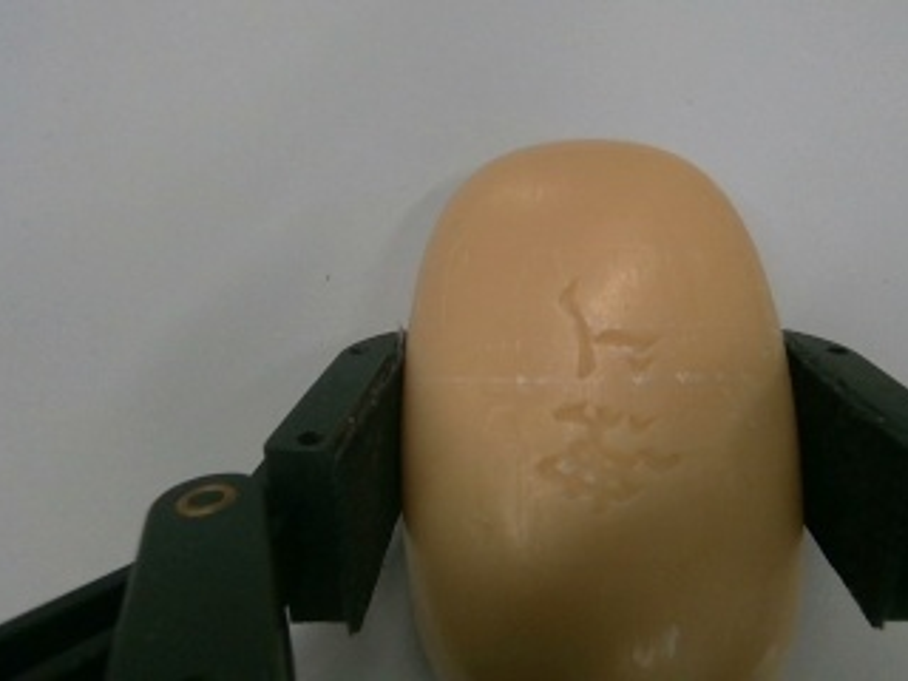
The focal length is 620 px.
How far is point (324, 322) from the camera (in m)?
0.11
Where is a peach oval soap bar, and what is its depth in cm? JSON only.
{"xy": [600, 461], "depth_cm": 7.1}
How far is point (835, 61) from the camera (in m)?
0.13
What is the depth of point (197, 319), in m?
0.11
